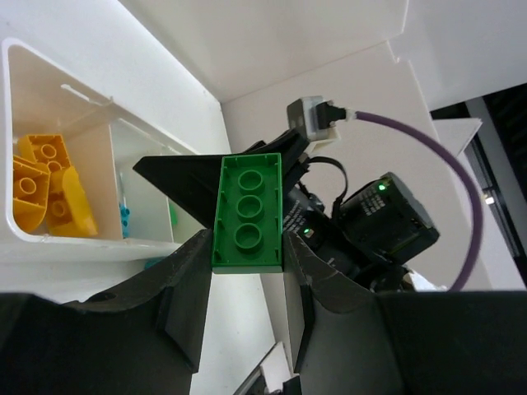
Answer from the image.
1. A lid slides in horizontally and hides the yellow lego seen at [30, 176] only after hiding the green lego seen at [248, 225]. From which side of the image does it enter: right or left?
Right.
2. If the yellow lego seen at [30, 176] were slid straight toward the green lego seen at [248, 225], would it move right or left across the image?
Right.
